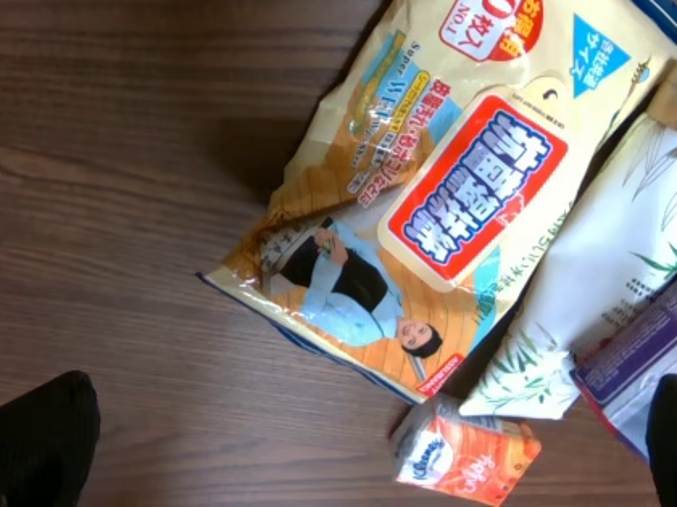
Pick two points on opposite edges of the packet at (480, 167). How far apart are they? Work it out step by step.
Actual size ≈ 11.0 cm
Opposite edges: (350, 72), (558, 225)
Apparent size = √((558 - 350)² + (225 - 72)²) = 258 px
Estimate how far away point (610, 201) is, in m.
0.240
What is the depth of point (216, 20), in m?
0.223
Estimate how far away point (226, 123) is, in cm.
24.0
